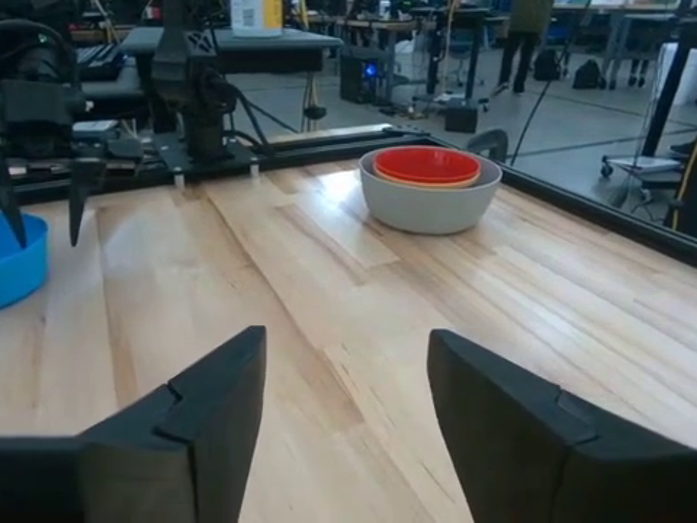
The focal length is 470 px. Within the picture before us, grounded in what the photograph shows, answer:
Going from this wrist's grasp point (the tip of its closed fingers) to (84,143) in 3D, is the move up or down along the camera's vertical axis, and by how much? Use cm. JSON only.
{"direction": "up", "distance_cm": 13.0}

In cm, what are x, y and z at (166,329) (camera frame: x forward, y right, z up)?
(36.1, -14.4, -5.3)

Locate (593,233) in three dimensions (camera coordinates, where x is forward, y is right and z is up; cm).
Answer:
(54.8, 27.2, 3.1)

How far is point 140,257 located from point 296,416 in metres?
0.26

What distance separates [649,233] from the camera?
523 mm

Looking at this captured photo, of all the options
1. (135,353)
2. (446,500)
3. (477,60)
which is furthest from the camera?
(477,60)

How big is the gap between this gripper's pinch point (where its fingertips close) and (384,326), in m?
0.27

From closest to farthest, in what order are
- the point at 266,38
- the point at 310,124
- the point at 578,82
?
the point at 266,38 < the point at 310,124 < the point at 578,82

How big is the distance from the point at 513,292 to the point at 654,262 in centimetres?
17.2

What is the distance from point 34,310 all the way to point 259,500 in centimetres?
26.6

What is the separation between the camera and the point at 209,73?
1.940 ft

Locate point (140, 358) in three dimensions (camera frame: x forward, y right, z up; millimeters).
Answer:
(331, -152, -70)

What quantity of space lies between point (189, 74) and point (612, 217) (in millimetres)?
528

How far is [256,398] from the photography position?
9.0 centimetres

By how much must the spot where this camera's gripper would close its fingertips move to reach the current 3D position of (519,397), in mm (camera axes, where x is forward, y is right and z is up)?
(-35, 24, -1)

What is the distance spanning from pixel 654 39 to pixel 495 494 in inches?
250.77

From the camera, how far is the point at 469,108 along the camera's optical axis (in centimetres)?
433.1

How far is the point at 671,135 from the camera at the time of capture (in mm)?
3695

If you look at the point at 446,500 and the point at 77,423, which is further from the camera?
the point at 77,423

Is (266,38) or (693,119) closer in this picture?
(266,38)

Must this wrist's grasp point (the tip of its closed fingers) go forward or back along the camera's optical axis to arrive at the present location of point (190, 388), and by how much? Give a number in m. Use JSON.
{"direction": "back", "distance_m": 0.039}

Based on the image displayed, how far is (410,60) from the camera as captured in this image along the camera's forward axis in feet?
17.16

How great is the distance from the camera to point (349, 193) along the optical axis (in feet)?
2.06

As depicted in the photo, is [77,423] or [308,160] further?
[308,160]

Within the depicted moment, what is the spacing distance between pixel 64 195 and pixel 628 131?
4.90 meters

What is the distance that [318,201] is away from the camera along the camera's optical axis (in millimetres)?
598

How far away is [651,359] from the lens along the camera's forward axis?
14.35 inches
